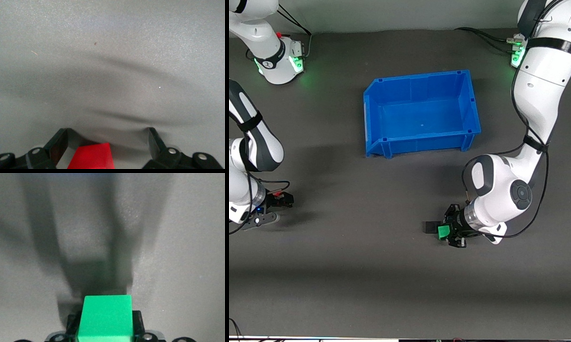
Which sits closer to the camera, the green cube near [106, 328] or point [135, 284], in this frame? the green cube near [106, 328]
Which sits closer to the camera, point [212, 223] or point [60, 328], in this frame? point [212, 223]
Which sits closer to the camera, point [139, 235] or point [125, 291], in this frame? point [139, 235]
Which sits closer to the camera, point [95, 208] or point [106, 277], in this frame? point [95, 208]
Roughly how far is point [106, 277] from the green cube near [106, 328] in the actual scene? approximately 0.042 meters
